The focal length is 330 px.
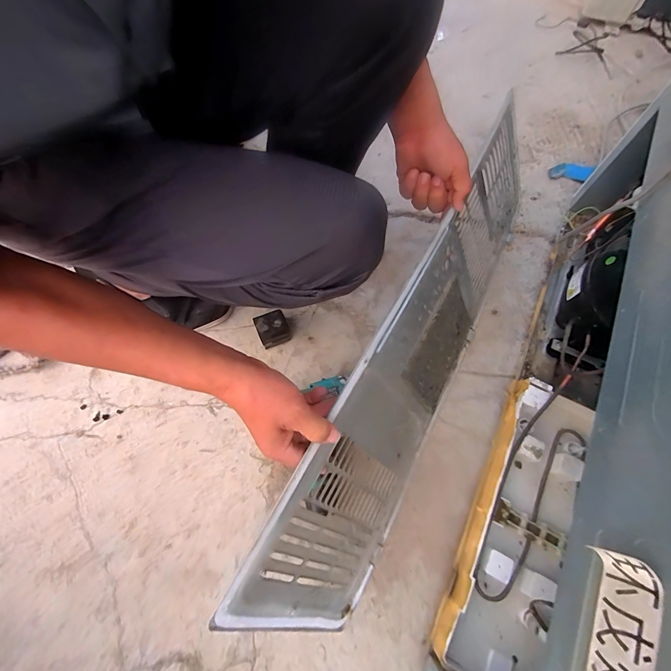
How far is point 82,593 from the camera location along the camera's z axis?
472 mm

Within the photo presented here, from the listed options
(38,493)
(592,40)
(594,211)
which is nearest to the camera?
(38,493)

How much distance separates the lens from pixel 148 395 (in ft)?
1.900

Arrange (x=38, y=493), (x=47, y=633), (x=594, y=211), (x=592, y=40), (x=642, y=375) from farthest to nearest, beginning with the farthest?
(x=592, y=40), (x=594, y=211), (x=38, y=493), (x=47, y=633), (x=642, y=375)

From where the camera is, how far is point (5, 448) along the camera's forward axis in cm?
54.8

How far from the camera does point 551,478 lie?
1.646 ft

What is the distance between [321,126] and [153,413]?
515mm

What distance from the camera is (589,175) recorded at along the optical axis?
2.419ft

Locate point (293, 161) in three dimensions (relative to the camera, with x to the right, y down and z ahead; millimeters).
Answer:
(-44, -180, 342)

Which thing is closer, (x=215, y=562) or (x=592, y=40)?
(x=215, y=562)

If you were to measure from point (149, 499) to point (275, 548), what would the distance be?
28.4cm

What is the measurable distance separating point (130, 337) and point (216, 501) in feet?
1.100

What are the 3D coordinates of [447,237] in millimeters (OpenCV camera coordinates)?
(164, -143, 481)

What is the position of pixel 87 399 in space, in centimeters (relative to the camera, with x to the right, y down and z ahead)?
(-43.7, 11.3, 58.1)

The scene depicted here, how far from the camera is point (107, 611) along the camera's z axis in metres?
0.464

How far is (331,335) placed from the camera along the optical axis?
62.1cm

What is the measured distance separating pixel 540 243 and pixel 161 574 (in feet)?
3.006

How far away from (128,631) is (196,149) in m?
0.625

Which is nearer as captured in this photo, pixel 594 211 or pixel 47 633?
pixel 47 633

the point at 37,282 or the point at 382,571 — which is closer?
the point at 37,282

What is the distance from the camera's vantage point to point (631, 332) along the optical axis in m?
0.318

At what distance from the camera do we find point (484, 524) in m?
0.443

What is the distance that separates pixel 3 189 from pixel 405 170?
1.450 ft
